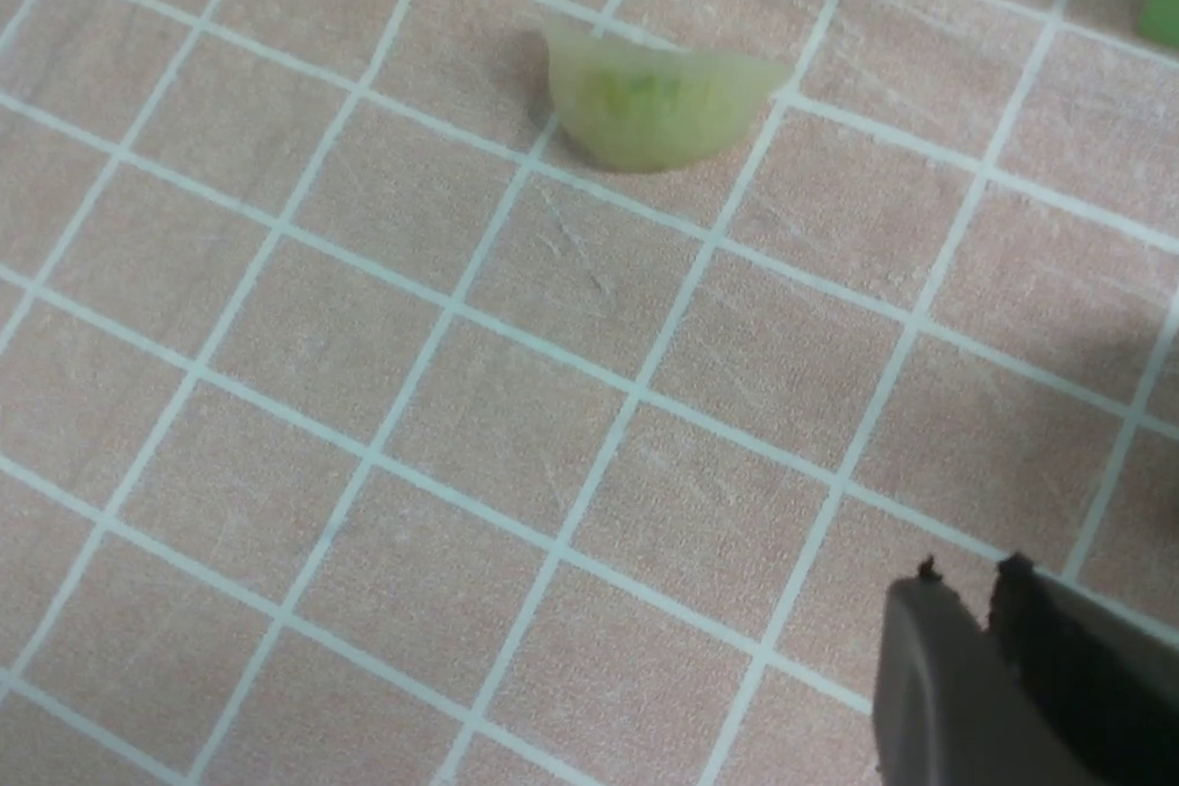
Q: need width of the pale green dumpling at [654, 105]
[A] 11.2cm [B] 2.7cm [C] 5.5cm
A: B
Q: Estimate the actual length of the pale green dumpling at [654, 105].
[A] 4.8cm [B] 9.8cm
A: A
